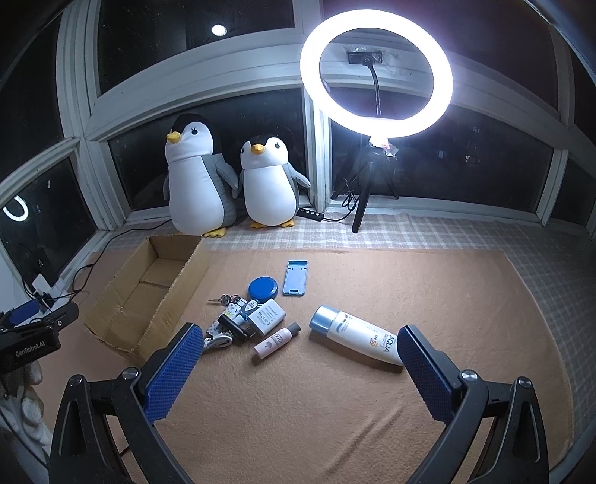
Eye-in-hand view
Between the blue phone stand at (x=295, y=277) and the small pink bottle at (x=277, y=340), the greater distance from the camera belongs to the blue phone stand.
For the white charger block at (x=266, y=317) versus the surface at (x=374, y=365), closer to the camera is the surface at (x=374, y=365).
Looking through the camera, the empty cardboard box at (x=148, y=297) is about 37.7 centimeters away.
